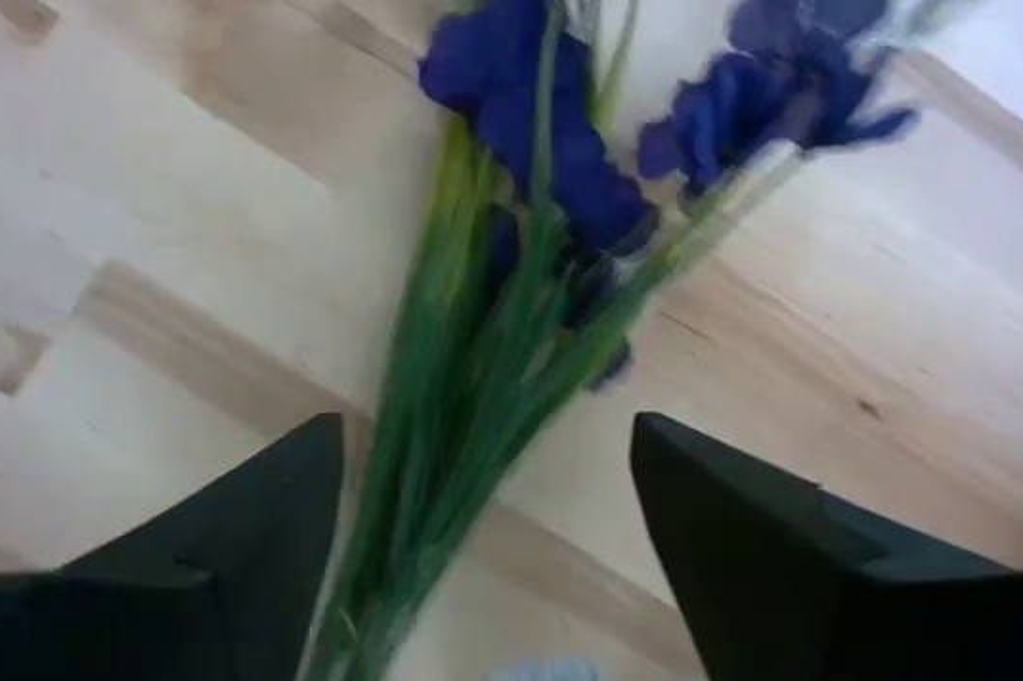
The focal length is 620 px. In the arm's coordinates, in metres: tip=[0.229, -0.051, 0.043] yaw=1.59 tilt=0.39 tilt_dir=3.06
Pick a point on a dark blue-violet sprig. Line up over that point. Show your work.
Dark blue-violet sprig: pixel (547, 134)
Spot straight below the gripper: (483, 420)
Offset right in the picture ≈ 0.011 m
Offset up in the picture ≈ 0.062 m
Picture right, in the arm's axes = (cos(yaw), sin(yaw)) = (cos(1.59), sin(1.59)) = (-0.019, 1.000)
Picture up, in the arm's axes = (-sin(yaw), cos(yaw)) = (-1.000, -0.019)
Move = offset right × picture right + offset up × picture up = 0.011 × (-0.019, 1.000) + 0.062 × (-1.000, -0.019) = (-0.062, 0.010) m
New position = tip + move = (0.229, -0.051) + (-0.062, 0.010) = (0.167, -0.041) m
Distance to move = √((-0.062)² + 0.010²) = 0.063 m
Lined up before moving (within 0.02 m)? 0.063 ≥ 0.02, so no
